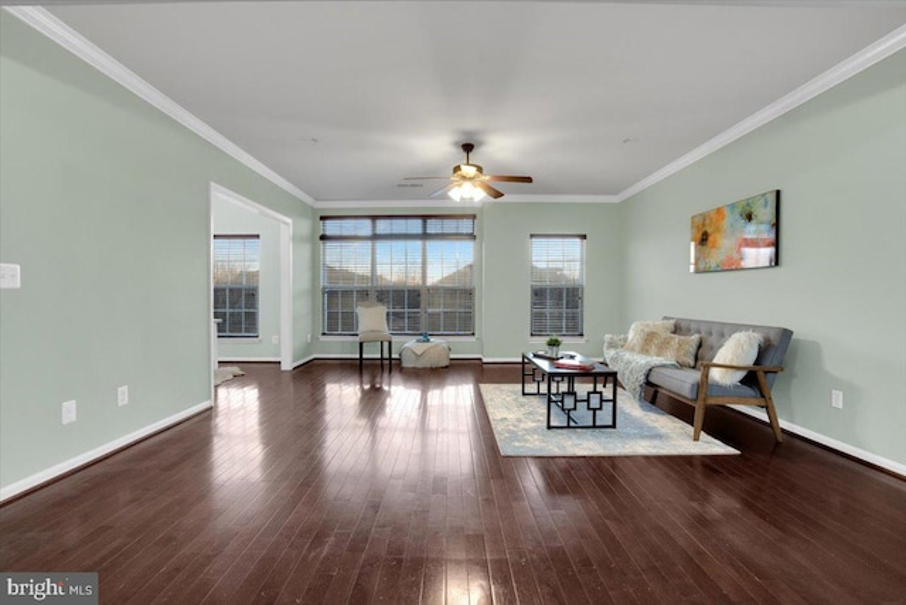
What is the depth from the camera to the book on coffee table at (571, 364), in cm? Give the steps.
Opposite edges: (553, 362), (594, 367)
Physical span across the line of sight ~ 38.1 cm
Span in the image = sqrt((594 - 553)**2 + (367 - 362)**2) = 41 px
Focal length ~ 420 px
Depth = focal length * physical span / span in the image = 420 * 38.1 / 41 = 390.3 cm
